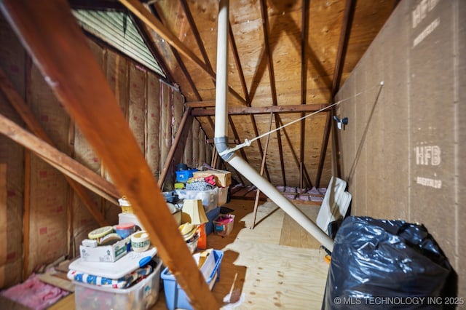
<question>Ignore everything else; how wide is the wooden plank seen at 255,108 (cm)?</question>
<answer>8.9 cm</answer>
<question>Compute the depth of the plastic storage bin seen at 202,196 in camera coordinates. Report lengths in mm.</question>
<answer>2317 mm</answer>
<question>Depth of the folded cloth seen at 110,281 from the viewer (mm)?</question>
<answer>1276 mm</answer>
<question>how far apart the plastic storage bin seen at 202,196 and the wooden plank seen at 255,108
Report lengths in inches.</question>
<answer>64.3 in</answer>
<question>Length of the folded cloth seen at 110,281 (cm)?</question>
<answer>53.7 cm</answer>
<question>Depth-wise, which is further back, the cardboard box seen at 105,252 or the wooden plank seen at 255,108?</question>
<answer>The wooden plank</answer>
